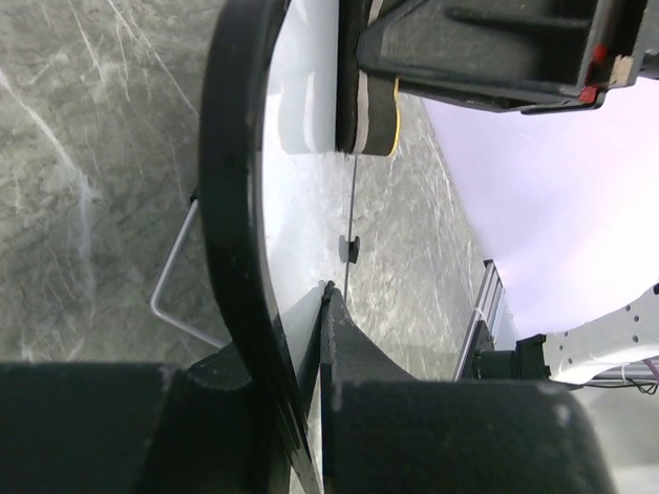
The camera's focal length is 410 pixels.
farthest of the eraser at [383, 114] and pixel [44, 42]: pixel [44, 42]
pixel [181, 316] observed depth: 27.6 centimeters
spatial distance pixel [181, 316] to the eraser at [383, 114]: 19.7 centimeters
